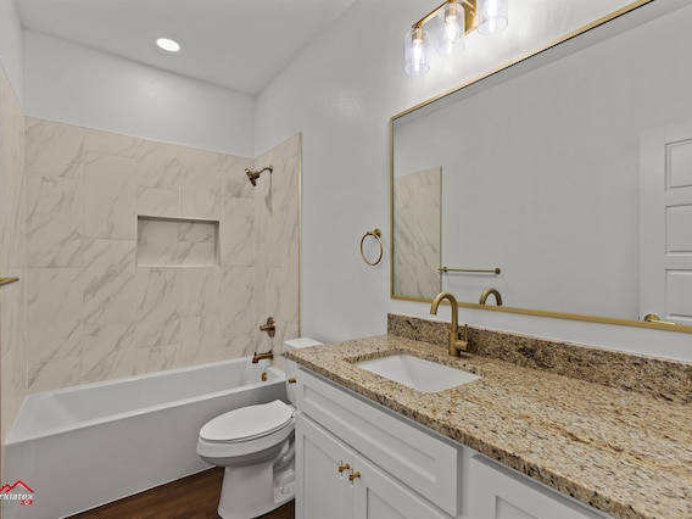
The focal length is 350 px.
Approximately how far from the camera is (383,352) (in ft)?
4.48

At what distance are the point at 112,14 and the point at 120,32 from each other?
0.57 feet

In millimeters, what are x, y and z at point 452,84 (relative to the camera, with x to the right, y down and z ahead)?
(430, -701, 1401)

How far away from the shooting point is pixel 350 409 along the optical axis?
106 centimetres

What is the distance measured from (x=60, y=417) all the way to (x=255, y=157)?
2267mm

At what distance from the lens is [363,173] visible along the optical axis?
1860 mm

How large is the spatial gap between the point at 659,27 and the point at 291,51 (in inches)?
83.0

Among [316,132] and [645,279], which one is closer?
[645,279]

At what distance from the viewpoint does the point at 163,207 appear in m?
2.72

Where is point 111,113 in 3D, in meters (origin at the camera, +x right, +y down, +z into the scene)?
(-1.62, -1.01, 2.53)

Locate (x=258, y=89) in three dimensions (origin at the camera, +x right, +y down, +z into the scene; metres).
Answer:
(-0.72, -1.42, 2.99)

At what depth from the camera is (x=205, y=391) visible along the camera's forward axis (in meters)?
2.78

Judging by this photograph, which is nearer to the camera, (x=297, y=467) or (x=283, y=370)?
(x=297, y=467)

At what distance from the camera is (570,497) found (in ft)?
1.85

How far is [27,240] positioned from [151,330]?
926mm

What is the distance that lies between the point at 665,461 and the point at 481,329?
2.33 ft

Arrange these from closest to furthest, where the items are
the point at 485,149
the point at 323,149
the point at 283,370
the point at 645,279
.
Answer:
the point at 645,279, the point at 485,149, the point at 323,149, the point at 283,370

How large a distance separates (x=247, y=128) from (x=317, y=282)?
5.48 feet

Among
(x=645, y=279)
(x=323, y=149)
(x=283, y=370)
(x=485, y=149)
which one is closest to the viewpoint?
(x=645, y=279)

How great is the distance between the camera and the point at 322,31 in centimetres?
219

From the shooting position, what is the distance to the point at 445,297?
126 centimetres

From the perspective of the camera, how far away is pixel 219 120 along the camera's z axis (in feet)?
9.73

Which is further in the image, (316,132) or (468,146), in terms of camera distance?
(316,132)
